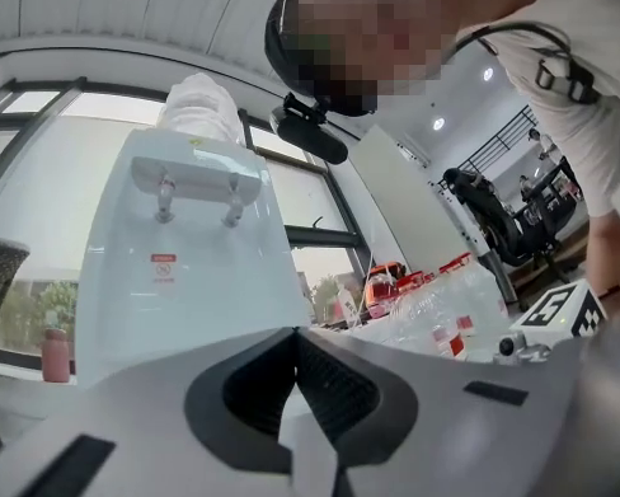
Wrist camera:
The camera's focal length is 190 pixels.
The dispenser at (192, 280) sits 9.1 inches from the camera.
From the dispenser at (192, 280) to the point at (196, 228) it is 3.4 inches.
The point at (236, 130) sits 22.4 inches from the camera.
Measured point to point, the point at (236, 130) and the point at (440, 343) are 40.8 inches apart.
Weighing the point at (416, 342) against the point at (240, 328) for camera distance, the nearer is the point at (240, 328).
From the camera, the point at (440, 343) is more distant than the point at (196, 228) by 12.4 inches.
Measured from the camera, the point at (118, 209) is 7.2 inches away.
